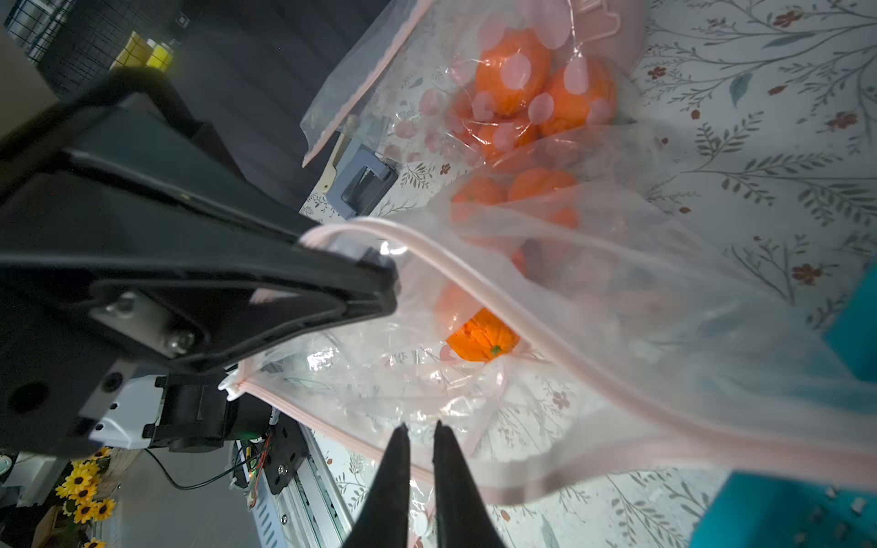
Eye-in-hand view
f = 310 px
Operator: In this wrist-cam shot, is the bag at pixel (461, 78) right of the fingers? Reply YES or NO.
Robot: YES.
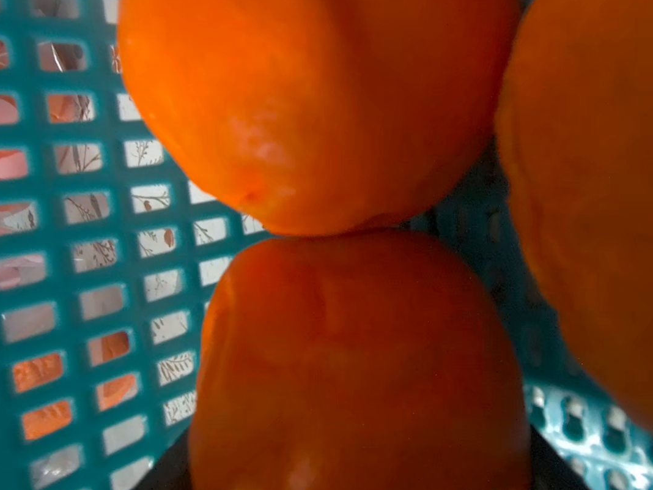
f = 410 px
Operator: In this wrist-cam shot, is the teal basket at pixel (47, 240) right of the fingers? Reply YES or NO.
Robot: NO.
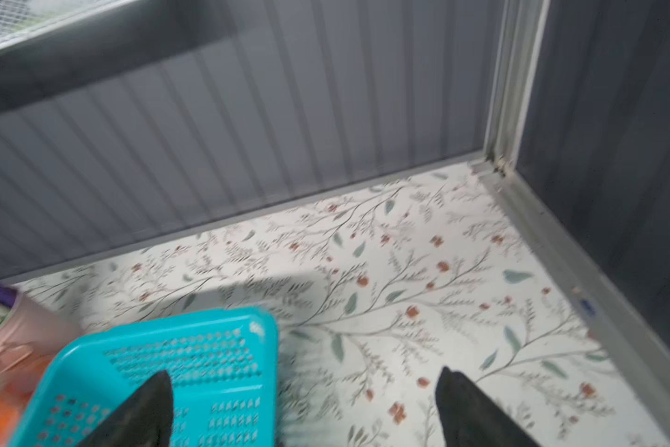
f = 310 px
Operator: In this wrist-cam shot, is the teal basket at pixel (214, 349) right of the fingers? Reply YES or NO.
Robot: NO.
